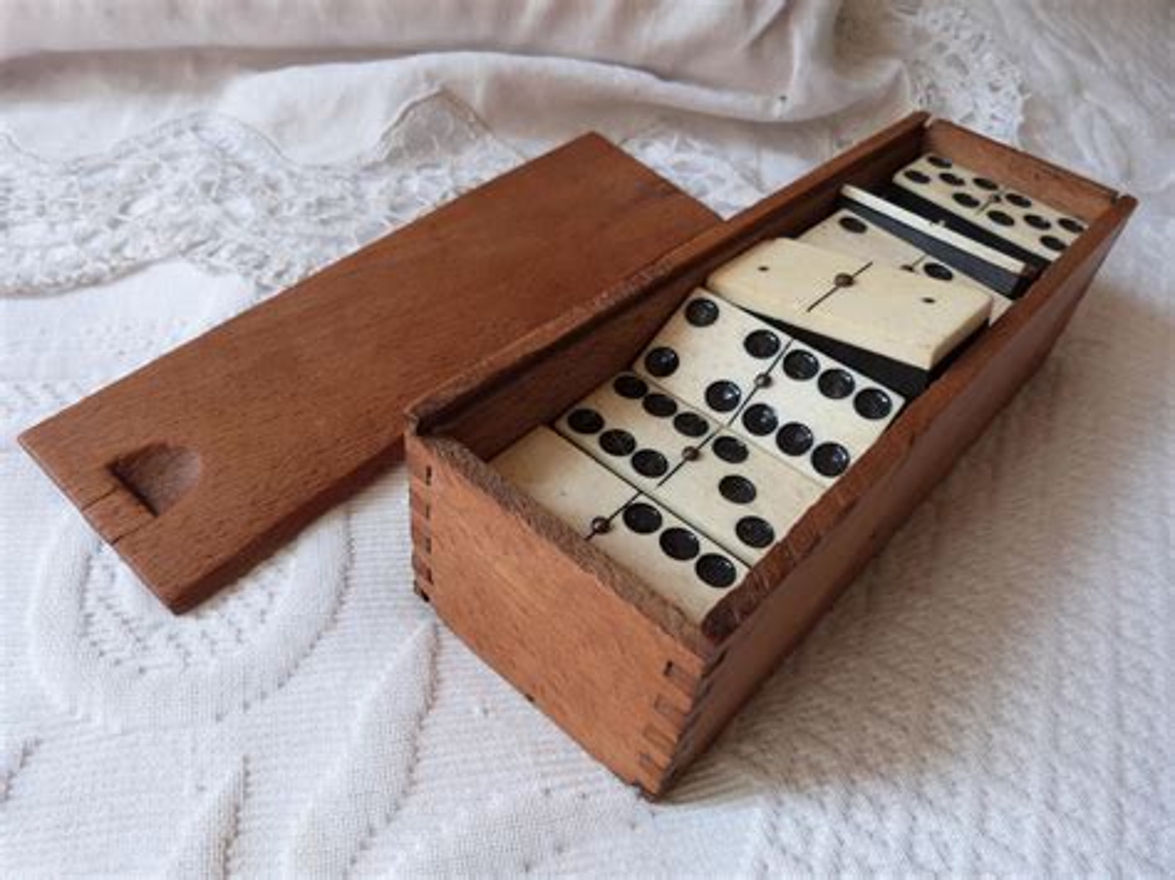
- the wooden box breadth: 0.059 metres
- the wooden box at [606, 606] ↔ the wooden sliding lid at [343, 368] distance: 0.090 metres
